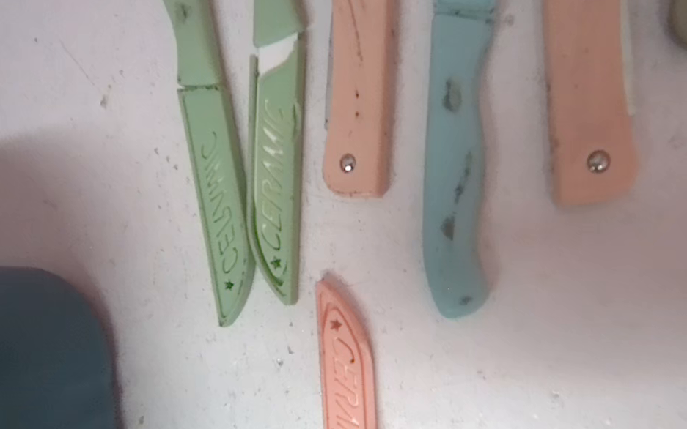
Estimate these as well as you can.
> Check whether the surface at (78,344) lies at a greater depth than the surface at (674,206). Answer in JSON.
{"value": true}
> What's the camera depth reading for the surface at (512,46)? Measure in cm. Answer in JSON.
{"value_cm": 16.5}
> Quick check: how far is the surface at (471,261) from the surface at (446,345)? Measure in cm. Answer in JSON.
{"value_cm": 3.0}
